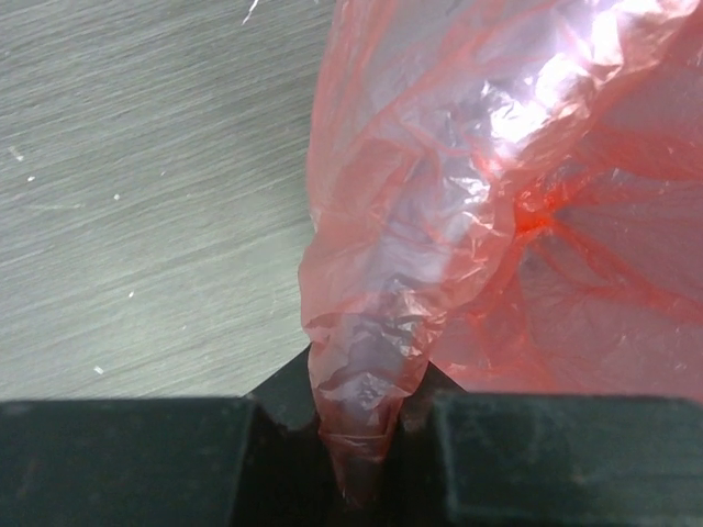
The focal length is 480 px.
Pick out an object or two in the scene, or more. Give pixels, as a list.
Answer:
- film [433,220]

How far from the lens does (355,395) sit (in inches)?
3.29

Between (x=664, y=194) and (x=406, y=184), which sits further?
(x=664, y=194)

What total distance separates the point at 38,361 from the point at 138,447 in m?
0.410

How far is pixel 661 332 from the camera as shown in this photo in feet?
0.780

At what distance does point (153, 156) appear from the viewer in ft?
1.096

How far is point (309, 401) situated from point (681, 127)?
22.3 centimetres

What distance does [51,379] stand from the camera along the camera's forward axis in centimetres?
37.4

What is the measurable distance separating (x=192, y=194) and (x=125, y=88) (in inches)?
3.16

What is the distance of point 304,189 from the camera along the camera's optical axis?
0.350 metres

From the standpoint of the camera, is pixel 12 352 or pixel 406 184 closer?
pixel 406 184

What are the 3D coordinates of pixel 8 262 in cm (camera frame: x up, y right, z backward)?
(0.0, -24.4, -34.5)

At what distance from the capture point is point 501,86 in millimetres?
78

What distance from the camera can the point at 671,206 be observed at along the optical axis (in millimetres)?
236

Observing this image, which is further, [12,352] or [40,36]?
[12,352]

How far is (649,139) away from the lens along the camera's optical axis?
220 millimetres

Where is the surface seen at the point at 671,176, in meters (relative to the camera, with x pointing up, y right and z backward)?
(0.044, 0.161, -0.230)

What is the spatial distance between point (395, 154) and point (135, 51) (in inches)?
11.73
